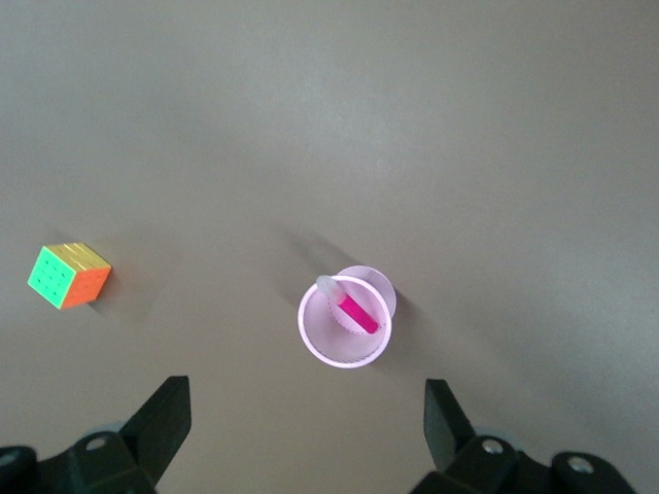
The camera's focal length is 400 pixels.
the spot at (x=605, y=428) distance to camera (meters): 0.42
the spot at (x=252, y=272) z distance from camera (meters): 0.50
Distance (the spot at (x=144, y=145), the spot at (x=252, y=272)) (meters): 0.22
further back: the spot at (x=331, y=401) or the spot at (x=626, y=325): spot at (x=331, y=401)
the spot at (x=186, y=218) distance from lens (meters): 0.52
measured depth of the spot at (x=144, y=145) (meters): 0.52
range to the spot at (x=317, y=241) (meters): 0.48
